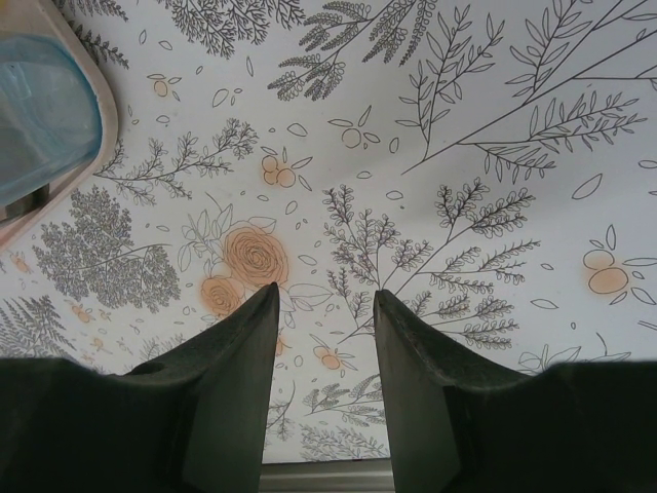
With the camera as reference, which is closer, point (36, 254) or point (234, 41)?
point (234, 41)

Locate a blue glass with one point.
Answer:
(41, 114)

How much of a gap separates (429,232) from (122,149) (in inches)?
6.41

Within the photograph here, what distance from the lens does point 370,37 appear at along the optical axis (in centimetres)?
14.4

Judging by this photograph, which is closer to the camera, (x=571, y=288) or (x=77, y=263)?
(x=571, y=288)

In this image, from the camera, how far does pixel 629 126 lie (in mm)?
128

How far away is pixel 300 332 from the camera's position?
0.740ft

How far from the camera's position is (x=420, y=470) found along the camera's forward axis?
0.077m

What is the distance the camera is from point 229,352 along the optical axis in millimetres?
85

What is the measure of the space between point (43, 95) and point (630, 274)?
24.8 centimetres

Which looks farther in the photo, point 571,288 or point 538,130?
point 571,288

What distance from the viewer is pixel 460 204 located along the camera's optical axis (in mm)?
160

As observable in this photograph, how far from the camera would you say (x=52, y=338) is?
337mm

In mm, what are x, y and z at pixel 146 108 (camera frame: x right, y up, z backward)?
(-89, 66, -193)

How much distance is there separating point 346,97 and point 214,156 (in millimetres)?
73

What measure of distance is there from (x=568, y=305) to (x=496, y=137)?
0.248 feet

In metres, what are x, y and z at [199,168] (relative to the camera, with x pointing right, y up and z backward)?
(-0.065, 0.037, -0.199)

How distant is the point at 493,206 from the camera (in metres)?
0.156
